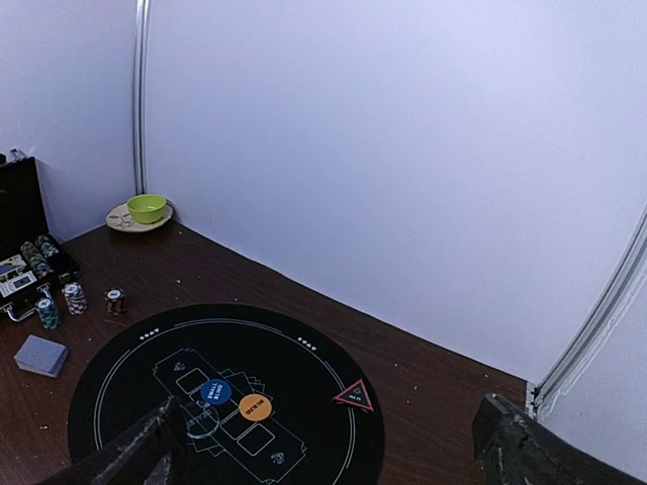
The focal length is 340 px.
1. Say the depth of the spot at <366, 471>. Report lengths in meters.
about 0.397 m
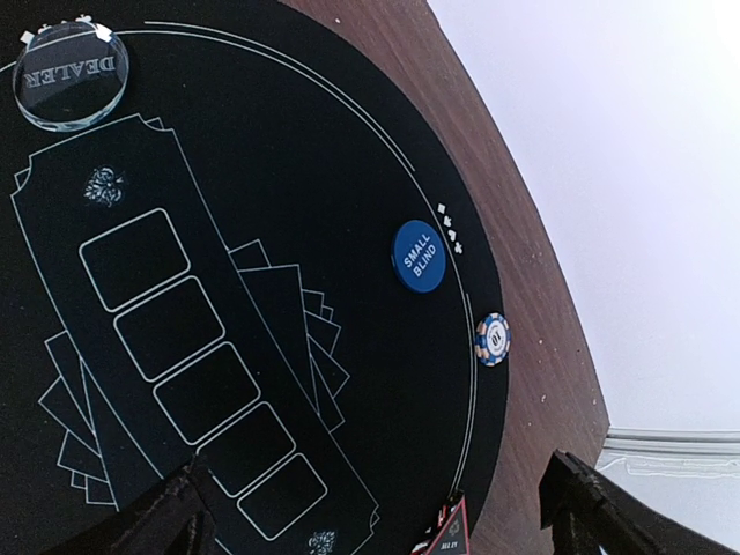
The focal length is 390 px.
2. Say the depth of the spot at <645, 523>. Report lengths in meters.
about 0.052 m
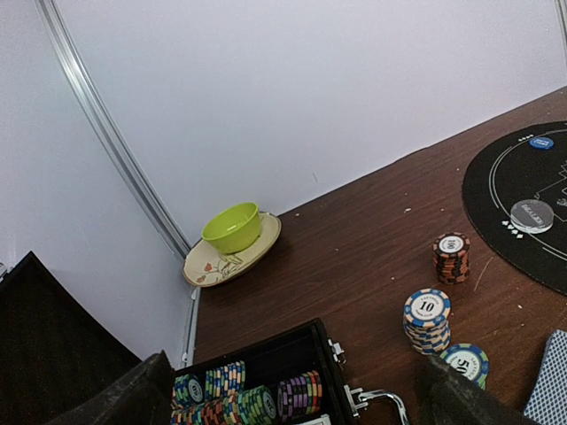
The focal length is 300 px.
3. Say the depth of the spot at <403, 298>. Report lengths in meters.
about 0.305 m
